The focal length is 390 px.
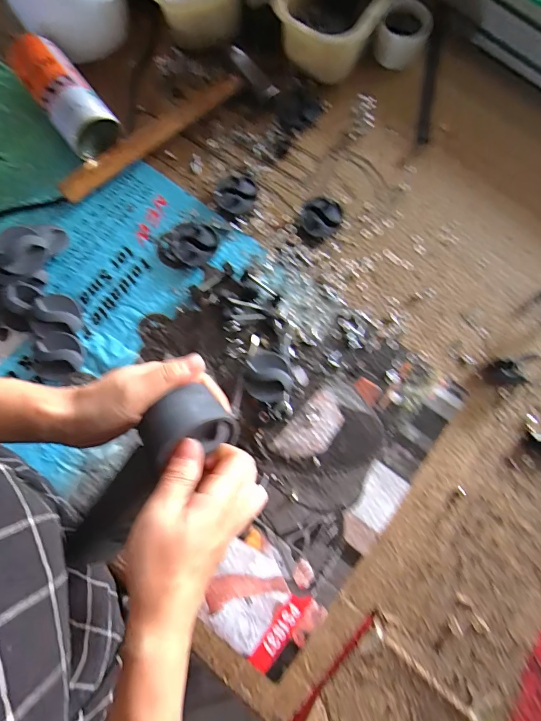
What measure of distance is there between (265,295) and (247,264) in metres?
0.047

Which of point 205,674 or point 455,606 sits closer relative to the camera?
point 455,606

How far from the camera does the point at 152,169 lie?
1.737ft

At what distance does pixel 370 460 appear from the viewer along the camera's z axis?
451 millimetres

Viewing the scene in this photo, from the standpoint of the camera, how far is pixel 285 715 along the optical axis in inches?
15.78

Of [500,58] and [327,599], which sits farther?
[500,58]

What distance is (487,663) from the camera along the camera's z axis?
40.7 cm

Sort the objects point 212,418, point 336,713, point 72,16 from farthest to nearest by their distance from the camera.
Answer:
1. point 72,16
2. point 336,713
3. point 212,418

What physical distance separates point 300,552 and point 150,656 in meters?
0.244

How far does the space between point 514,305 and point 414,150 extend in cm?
25.1

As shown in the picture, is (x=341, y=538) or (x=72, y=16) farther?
(x=72, y=16)

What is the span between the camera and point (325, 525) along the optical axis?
0.442m

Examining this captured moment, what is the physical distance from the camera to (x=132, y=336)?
48.2 centimetres

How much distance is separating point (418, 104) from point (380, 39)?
3.87 inches

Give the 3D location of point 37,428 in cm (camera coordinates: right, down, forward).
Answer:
(-16.6, 4.8, 27.7)

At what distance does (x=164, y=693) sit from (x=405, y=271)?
18.93 inches

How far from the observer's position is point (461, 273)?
0.505 m

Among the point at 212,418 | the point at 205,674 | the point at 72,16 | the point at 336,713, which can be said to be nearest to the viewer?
the point at 212,418

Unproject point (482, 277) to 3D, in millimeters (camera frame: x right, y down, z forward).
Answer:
(274, -108, 505)

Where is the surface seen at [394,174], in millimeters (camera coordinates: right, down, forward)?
(170, -256, 534)

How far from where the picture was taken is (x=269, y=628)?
1.370ft

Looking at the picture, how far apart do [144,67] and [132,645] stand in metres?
0.700

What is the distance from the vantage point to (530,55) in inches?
20.70
